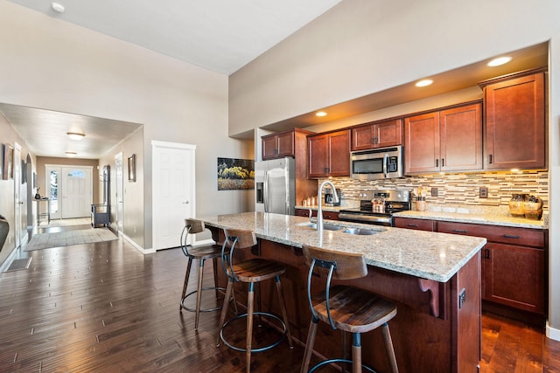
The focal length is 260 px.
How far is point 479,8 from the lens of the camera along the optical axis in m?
2.40

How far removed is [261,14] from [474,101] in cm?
311

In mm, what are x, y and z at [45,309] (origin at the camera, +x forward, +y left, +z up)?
(2604, 2383, -1256)

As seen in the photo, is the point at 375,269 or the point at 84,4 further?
the point at 84,4

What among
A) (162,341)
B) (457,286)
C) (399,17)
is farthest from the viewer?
(399,17)

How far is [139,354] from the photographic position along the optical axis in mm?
1895

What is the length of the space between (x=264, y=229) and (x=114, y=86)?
4207 millimetres

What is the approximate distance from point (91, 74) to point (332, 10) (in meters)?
3.97

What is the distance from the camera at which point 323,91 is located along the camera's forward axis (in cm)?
379

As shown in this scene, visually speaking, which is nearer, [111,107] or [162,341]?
[162,341]

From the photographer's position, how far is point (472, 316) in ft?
4.82

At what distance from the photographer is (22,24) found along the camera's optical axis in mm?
3656

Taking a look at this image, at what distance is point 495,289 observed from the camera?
7.94 ft

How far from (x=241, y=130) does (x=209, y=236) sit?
8.18 ft

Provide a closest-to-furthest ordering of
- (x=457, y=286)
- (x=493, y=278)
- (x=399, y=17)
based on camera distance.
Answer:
(x=457, y=286)
(x=493, y=278)
(x=399, y=17)

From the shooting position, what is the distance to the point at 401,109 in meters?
3.71

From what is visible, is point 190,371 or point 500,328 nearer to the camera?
point 190,371

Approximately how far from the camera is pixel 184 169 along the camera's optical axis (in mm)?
5352

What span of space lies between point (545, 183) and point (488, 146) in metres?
0.66

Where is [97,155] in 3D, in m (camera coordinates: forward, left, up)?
(9.71, 6.93, 1.16)

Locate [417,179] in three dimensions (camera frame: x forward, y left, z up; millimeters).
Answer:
(3611, -1946, 99)

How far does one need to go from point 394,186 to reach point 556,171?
1.89m

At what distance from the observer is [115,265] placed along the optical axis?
4.10 meters
